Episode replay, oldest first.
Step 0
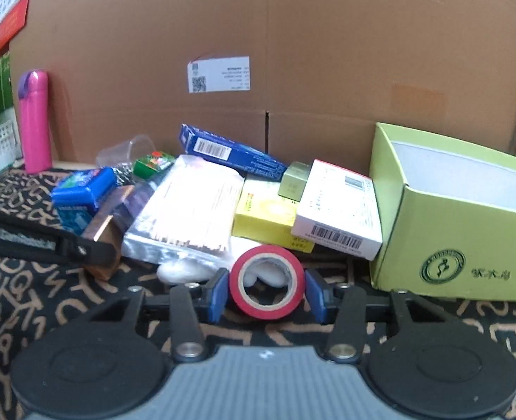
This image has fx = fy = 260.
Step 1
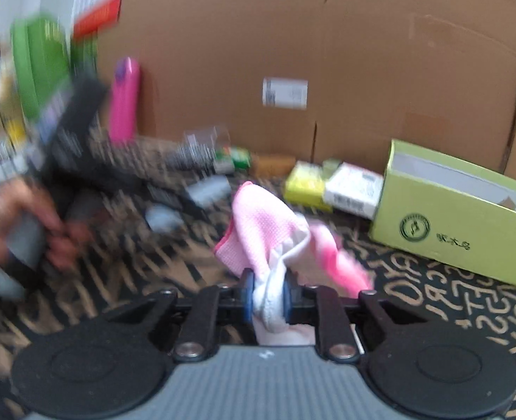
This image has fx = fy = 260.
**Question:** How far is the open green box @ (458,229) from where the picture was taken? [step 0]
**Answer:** 12.9 cm

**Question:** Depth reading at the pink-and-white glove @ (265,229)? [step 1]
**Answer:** 14.0 cm

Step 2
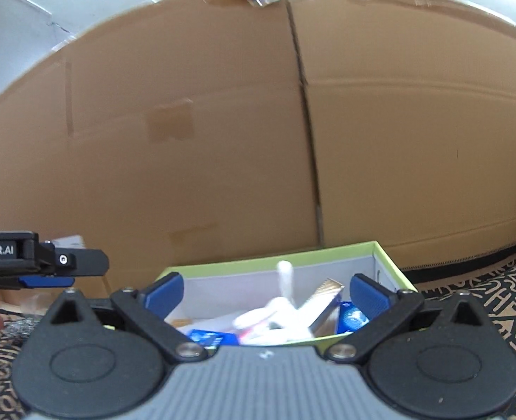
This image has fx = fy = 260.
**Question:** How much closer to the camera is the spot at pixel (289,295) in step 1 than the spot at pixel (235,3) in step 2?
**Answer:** 15.8 cm

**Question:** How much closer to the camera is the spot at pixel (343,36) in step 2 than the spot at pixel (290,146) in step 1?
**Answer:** 19.6 cm

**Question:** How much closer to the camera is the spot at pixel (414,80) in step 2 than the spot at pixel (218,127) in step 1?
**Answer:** 24.7 cm

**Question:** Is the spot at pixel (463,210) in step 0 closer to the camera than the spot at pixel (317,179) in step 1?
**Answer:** yes

